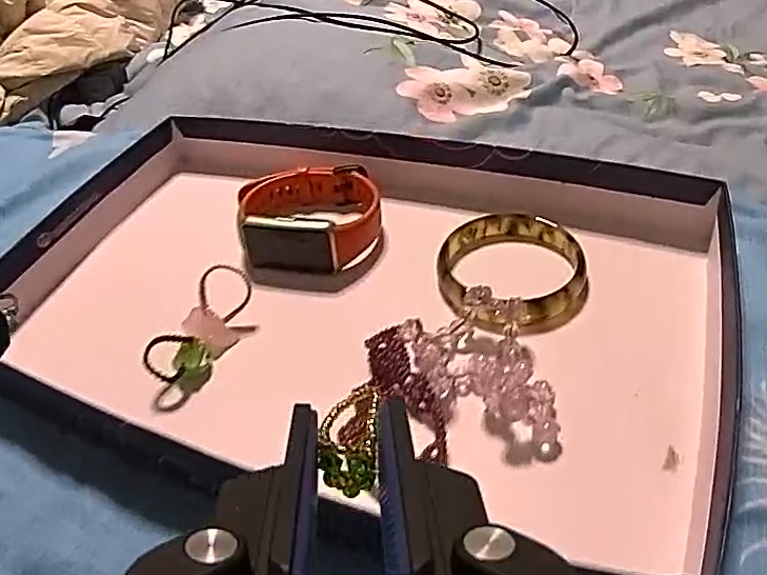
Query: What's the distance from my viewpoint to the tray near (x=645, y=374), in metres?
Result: I'd say 0.212 m.
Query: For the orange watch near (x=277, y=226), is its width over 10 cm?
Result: no
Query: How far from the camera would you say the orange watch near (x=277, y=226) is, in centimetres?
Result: It's about 27.0 cm away.
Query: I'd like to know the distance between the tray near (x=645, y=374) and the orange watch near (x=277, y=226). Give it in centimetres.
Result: I get 15.8 cm.
